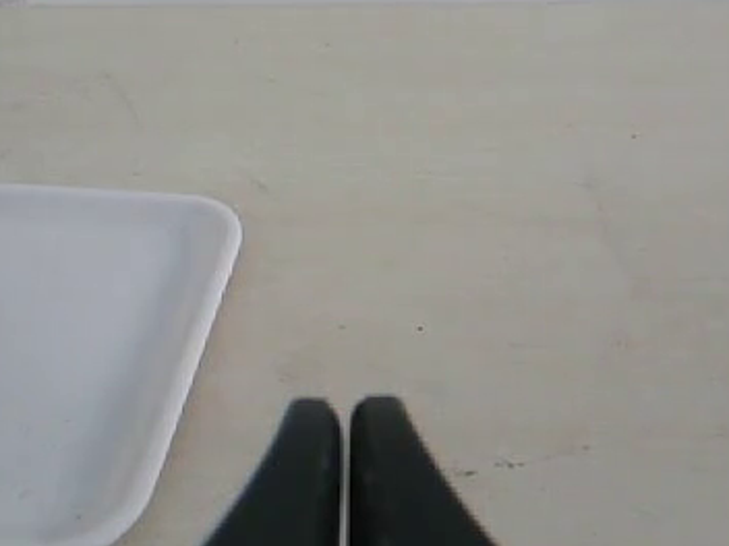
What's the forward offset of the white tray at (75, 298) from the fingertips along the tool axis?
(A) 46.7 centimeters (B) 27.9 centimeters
B
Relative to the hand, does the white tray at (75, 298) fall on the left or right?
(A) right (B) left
B
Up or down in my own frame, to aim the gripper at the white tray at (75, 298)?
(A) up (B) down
B
